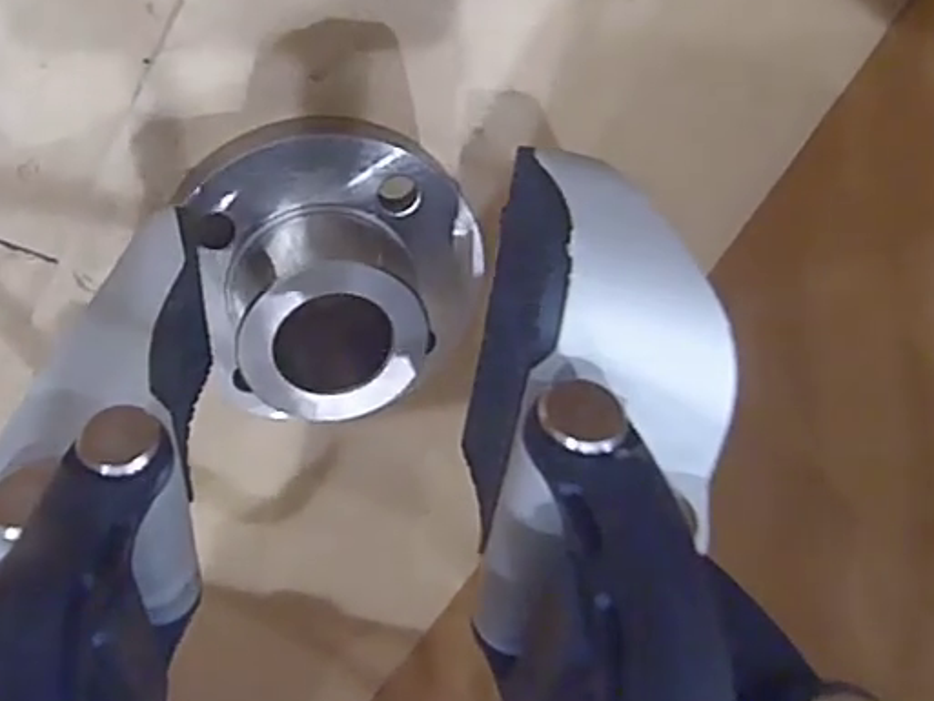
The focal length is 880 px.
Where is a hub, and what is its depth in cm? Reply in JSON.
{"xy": [319, 348], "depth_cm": 13.2}
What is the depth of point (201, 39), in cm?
13.2
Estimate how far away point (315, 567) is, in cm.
18.8
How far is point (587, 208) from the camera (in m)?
0.11
